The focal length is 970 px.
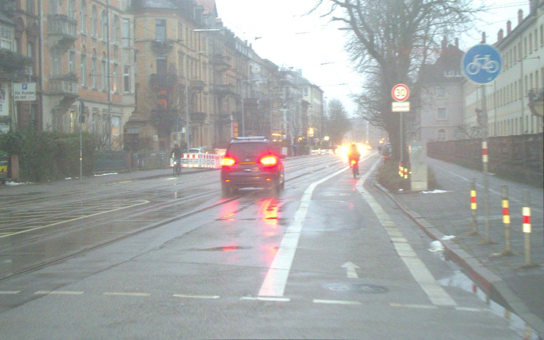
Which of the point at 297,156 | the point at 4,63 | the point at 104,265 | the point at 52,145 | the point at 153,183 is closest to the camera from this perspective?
the point at 104,265

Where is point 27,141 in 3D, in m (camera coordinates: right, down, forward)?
(-10.16, -1.03, 40.59)

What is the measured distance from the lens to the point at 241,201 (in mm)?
29922

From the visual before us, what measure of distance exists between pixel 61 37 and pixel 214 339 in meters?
56.5

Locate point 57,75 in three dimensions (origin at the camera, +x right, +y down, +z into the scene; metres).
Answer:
(-13.56, -5.81, 62.03)

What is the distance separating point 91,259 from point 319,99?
21331mm

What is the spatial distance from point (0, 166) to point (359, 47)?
15924 mm

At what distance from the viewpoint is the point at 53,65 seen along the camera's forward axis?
61.2 meters

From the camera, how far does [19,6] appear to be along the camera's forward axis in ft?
175

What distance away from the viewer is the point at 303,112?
33803 millimetres

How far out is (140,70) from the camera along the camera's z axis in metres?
79.6

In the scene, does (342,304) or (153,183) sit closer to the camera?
(342,304)

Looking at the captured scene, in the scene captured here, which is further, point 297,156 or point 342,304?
point 297,156

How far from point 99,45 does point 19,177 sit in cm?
3166

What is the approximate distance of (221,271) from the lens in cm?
1183

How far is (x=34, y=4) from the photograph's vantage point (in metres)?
58.7

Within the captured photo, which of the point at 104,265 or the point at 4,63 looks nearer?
the point at 104,265

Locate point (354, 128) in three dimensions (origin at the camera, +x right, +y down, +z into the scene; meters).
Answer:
(2.91, -1.32, 33.71)

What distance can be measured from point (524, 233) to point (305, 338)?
7.11 m

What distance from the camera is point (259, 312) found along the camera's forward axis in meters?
9.15

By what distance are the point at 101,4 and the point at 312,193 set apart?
4706cm

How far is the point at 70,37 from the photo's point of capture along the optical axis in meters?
62.1

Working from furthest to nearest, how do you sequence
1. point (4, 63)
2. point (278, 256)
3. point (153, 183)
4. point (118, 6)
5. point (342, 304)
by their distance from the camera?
point (118, 6)
point (153, 183)
point (4, 63)
point (278, 256)
point (342, 304)
